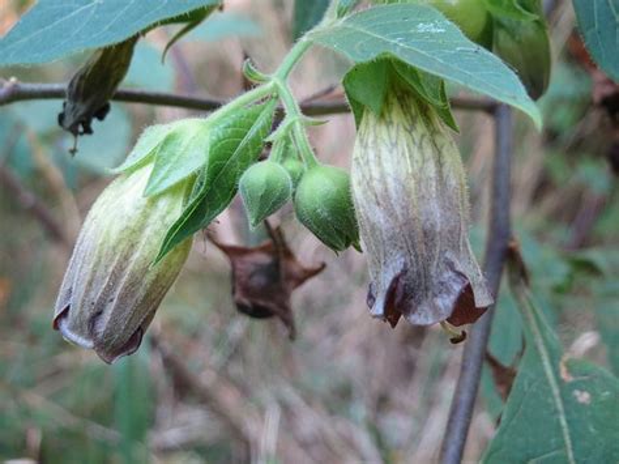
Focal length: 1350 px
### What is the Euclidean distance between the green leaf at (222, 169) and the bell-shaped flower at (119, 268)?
1.7 cm

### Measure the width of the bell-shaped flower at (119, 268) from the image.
1.2 cm

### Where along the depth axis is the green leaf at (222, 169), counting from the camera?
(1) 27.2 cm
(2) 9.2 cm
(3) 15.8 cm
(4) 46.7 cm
3

